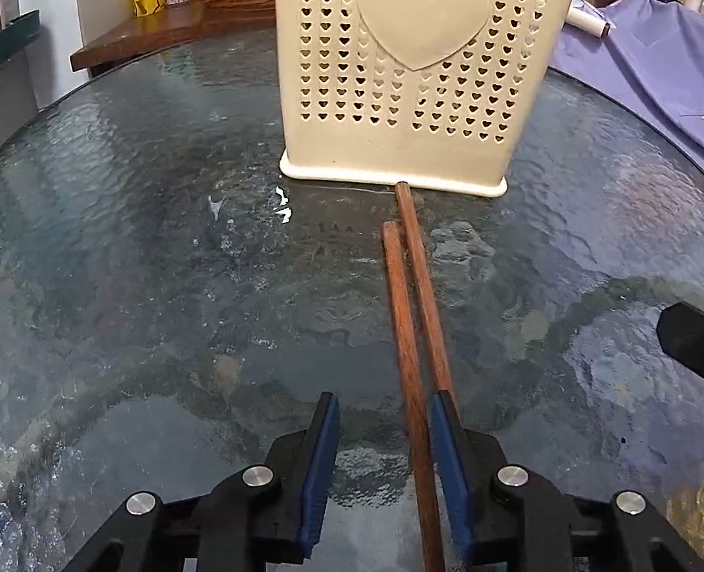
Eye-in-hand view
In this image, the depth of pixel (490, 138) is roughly 0.189 m.
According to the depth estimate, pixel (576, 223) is 0.211 m from the camera.
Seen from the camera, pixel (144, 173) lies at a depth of 0.225 m.
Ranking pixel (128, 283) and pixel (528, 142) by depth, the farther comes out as pixel (528, 142).
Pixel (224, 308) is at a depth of 0.159 m.
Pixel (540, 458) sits 0.120 m from the camera.
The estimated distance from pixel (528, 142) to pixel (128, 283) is 0.289 m.
